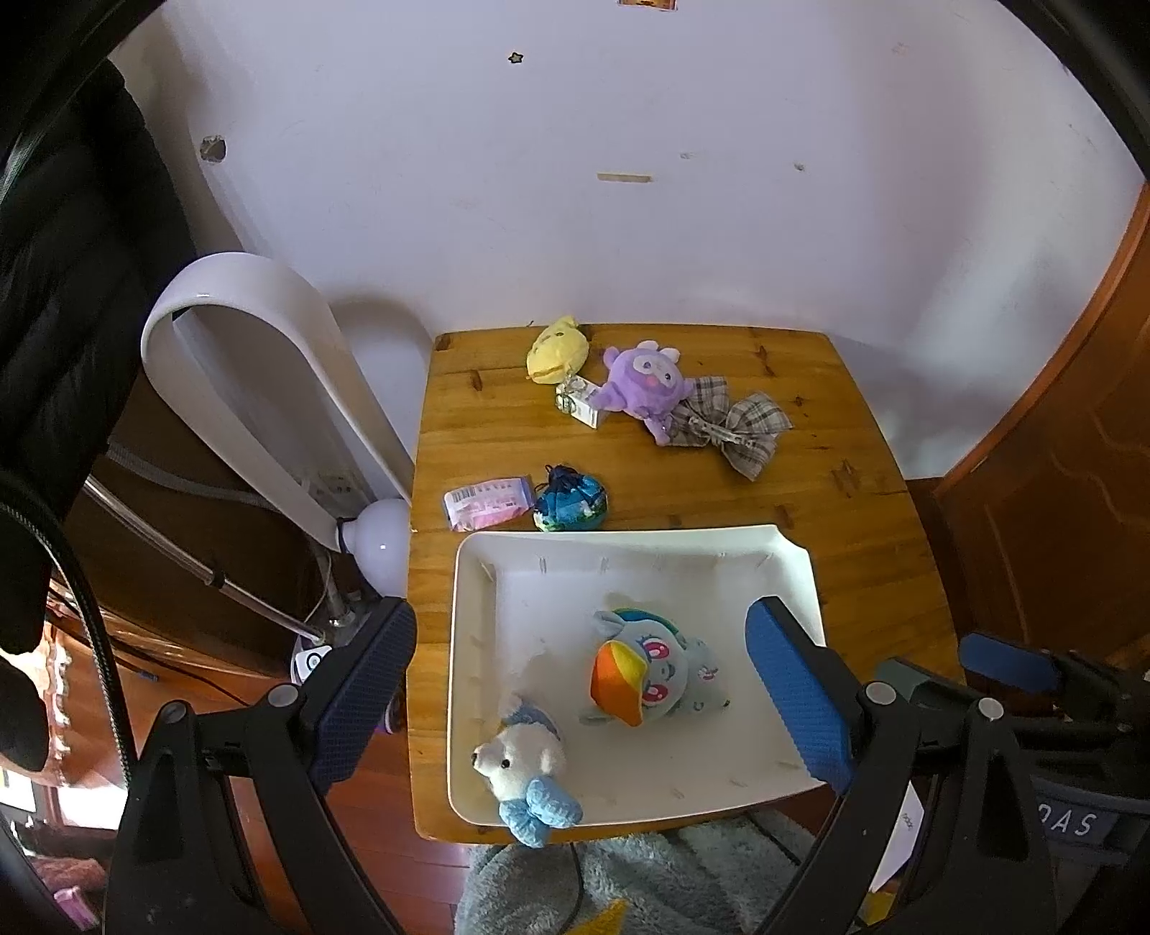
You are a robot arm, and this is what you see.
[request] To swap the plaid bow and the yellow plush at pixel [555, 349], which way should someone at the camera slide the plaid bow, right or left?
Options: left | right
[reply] left
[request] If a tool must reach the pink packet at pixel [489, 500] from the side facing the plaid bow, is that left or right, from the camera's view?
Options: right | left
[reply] right
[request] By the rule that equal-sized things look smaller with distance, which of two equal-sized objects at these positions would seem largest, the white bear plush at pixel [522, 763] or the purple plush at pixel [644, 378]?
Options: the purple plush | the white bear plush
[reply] the white bear plush
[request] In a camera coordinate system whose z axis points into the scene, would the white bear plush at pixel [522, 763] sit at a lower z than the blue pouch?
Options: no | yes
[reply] yes
